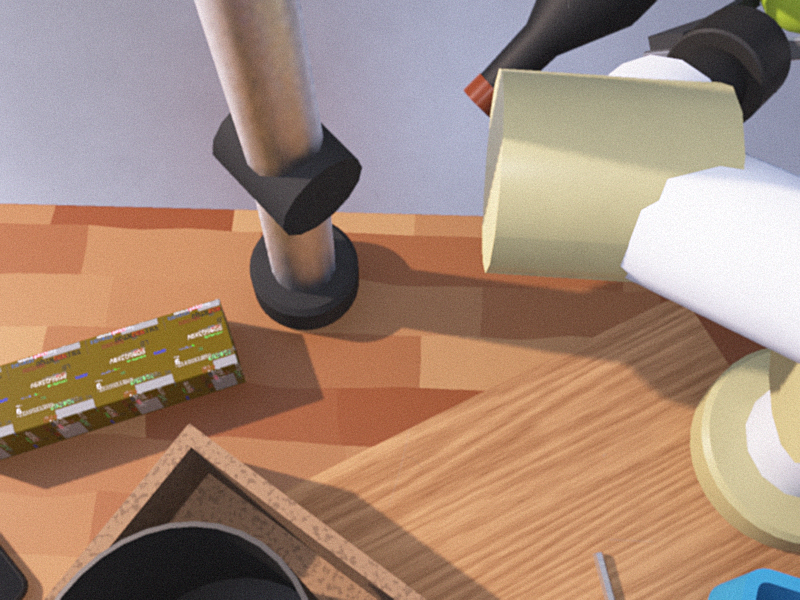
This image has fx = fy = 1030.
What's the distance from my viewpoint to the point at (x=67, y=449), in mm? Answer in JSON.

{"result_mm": 707}

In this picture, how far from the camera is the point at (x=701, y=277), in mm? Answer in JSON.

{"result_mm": 475}

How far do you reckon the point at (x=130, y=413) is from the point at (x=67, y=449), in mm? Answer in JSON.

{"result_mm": 50}

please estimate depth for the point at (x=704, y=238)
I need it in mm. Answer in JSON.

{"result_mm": 468}

